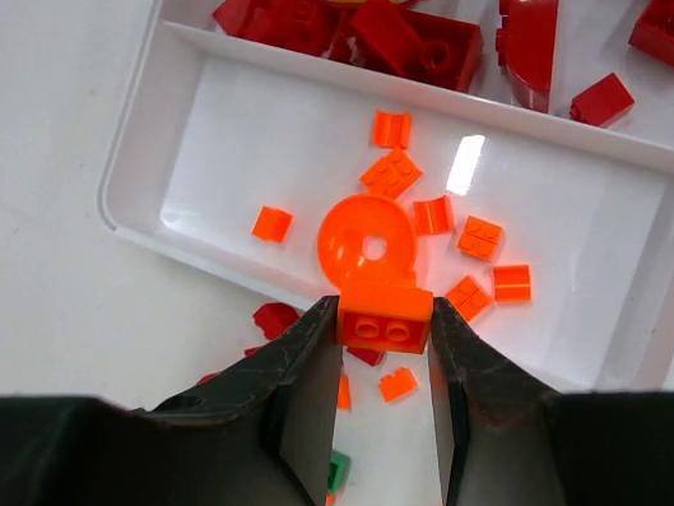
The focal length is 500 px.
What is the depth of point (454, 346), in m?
0.10
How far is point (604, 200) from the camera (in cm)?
21.6
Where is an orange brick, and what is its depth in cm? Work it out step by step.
Pixel: (479, 240)
Opposite edges: (463, 232), (497, 245)
Size in pixels = √((497 - 463)² + (245 - 232)²) = 36 px
Real size ≈ 1.6 cm
Distance from the camera = focal length × real size / size in pixels = 500 × 1.6 / 36 = 22.2 cm
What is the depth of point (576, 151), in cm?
22.0
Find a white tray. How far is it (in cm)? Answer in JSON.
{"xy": [236, 125], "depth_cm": 26.5}
